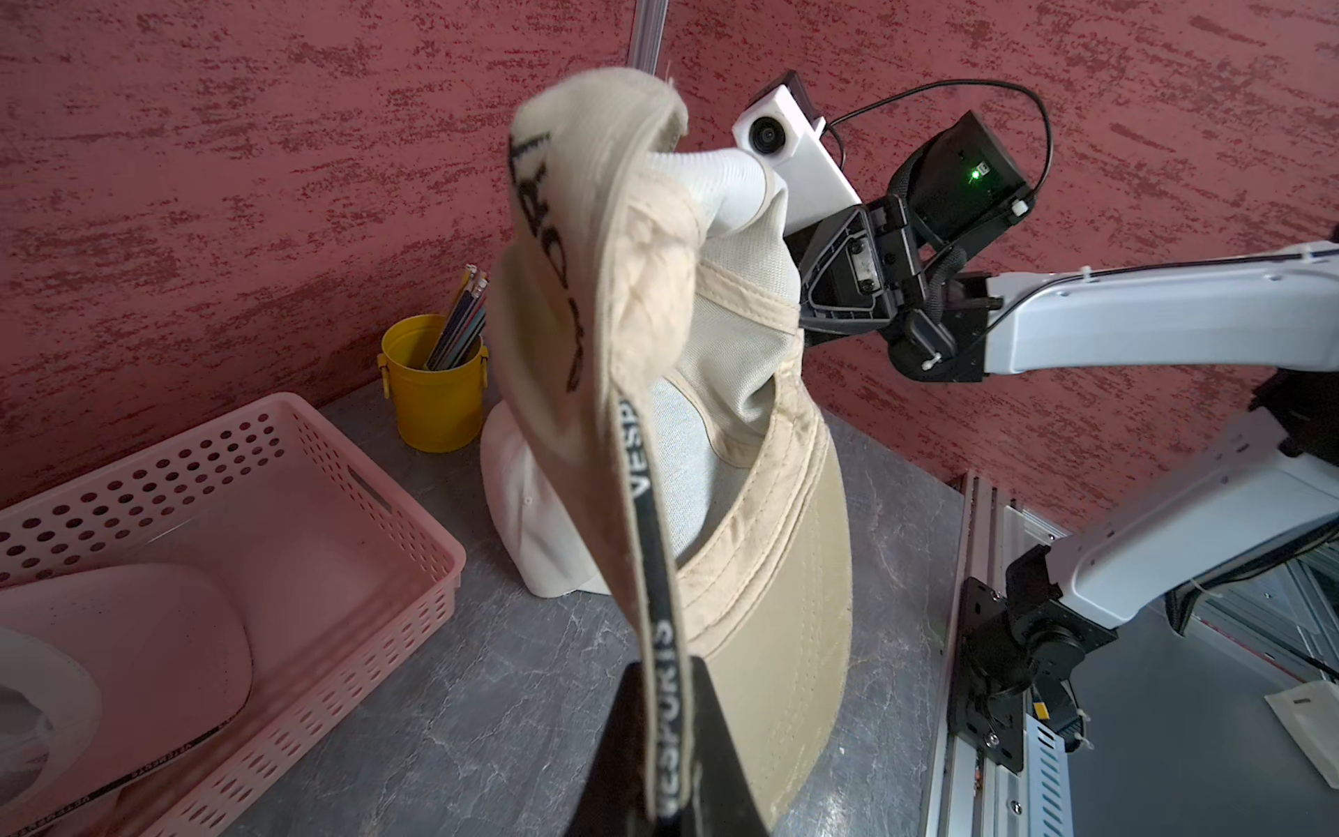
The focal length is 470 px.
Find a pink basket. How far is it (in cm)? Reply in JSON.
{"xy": [258, 498], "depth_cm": 45.1}
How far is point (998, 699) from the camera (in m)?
0.49
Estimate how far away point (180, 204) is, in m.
0.37
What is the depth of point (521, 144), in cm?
8.6
